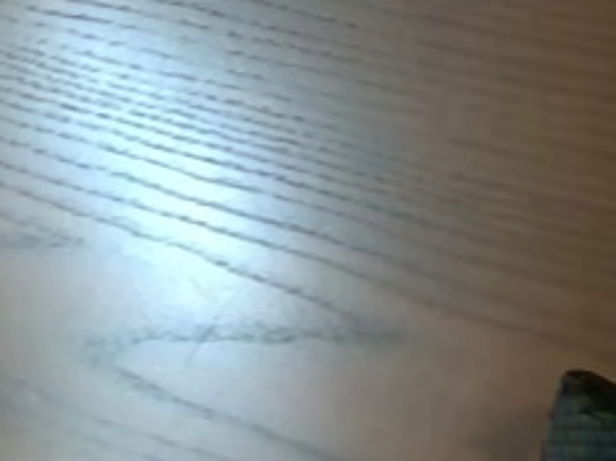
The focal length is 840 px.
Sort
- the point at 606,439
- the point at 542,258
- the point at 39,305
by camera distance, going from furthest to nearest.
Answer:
the point at 39,305 → the point at 542,258 → the point at 606,439

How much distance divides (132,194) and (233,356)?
0.071 m

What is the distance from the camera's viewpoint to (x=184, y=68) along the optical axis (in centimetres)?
23.8

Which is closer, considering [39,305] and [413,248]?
[413,248]

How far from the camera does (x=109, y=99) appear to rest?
0.245 meters

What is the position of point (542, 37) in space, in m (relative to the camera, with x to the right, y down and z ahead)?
(0.059, -0.050, 0.228)

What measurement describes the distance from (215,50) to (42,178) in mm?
74

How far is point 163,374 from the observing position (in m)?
0.305

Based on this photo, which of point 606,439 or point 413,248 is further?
point 413,248

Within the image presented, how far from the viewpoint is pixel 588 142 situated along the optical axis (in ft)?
0.798

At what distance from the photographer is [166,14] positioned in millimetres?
229

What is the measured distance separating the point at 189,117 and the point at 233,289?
0.209 ft

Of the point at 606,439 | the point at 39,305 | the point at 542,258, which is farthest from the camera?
the point at 39,305

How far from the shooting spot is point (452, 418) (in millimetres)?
303

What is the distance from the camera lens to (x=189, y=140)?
0.822 feet

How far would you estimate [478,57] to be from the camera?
0.232 m

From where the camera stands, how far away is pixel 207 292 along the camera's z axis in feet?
0.925

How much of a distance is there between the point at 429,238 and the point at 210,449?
0.123 m

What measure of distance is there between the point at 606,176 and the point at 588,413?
16.5 centimetres

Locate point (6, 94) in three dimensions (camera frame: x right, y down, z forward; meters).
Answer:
(-0.093, -0.042, 0.246)

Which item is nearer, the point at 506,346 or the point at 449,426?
the point at 506,346

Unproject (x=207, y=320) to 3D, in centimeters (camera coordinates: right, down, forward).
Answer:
(-3.5, 3.1, 28.9)

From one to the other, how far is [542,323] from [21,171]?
168 mm
